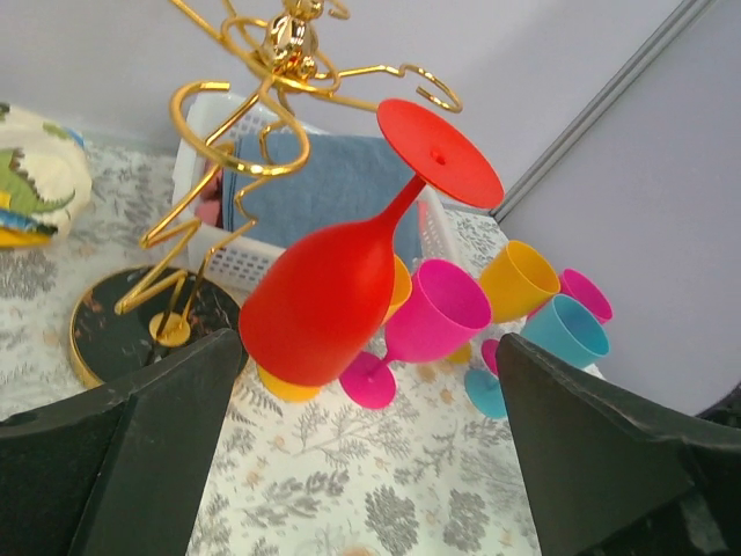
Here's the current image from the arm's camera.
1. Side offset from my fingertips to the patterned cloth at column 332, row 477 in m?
left 0.034 metres
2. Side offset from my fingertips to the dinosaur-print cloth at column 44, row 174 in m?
left 0.288 metres
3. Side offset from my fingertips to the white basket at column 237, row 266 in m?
left 0.130 metres
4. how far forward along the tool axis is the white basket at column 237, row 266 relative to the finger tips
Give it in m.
around 0.219 metres
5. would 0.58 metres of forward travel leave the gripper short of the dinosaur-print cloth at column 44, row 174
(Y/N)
N
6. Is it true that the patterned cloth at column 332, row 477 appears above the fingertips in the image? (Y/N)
N
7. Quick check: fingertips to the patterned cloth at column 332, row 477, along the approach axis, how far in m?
around 0.048 metres
